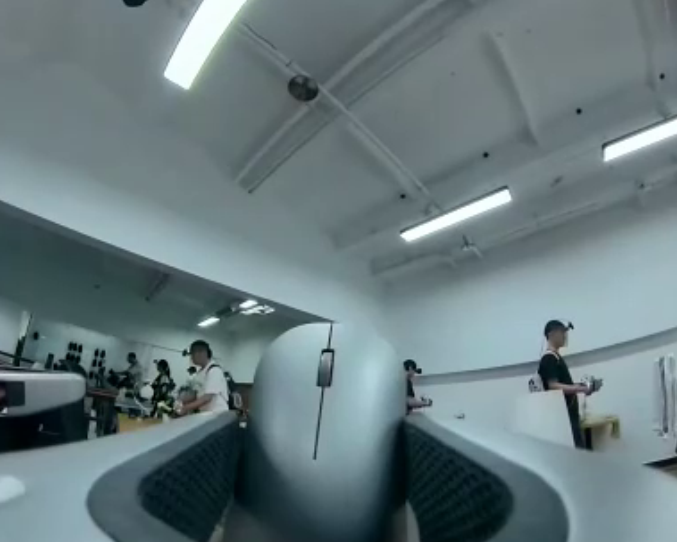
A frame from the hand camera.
**Which lies at the greater depth: pixel (x=338, y=279) or pixel (x=172, y=288)?**
pixel (x=172, y=288)

**How much distance separates the camera from pixel (x=91, y=102)? No need to be exact. Say it as you would aloud.**
one hundred eighty-five centimetres

**Is the distance from the camera to pixel (x=542, y=254) smaller than the distance from the camera to pixel (x=109, y=126)? True or false?**
false

**Tell me: pixel (x=408, y=253) or pixel (x=492, y=72), which is nearer the camera?**
pixel (x=492, y=72)

